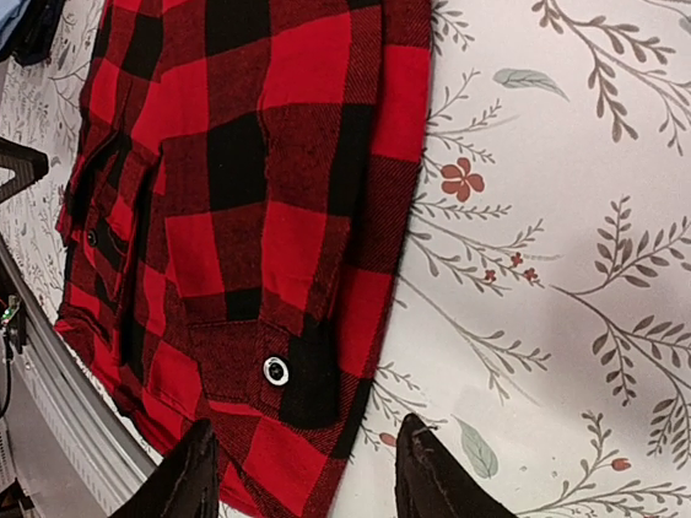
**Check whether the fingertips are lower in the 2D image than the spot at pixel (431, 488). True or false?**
false

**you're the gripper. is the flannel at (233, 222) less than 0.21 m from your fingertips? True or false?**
true

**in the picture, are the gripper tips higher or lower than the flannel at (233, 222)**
lower

